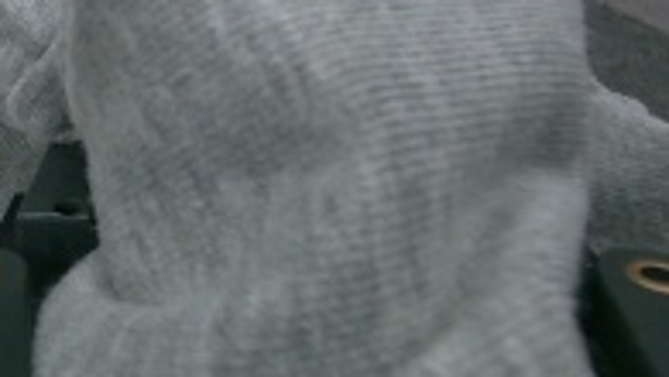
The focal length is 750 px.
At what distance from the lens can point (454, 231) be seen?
0.067 m

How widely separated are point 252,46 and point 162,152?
0.014 m

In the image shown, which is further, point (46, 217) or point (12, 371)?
point (46, 217)

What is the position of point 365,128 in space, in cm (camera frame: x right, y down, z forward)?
(0.2, -0.5, 6.4)

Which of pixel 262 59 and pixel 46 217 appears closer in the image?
pixel 262 59

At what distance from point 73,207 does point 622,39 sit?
1.426 meters

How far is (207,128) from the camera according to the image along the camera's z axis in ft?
0.220

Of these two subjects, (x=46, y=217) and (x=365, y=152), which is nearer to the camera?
(x=365, y=152)

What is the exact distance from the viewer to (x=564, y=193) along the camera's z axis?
0.076 meters

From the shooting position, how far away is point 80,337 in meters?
0.067

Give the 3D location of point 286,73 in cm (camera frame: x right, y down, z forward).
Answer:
(-0.4, -1.0, 6.4)

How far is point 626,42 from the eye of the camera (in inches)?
54.23

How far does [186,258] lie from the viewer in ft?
0.224

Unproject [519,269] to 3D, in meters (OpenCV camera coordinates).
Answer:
(0.015, 0.007, 0.067)

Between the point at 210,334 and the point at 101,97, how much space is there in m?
0.027

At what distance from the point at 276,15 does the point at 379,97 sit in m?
0.012

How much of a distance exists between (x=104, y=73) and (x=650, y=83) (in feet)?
4.494

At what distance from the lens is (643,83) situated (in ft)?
4.327

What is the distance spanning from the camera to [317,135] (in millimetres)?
65

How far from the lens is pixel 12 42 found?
0.095 meters
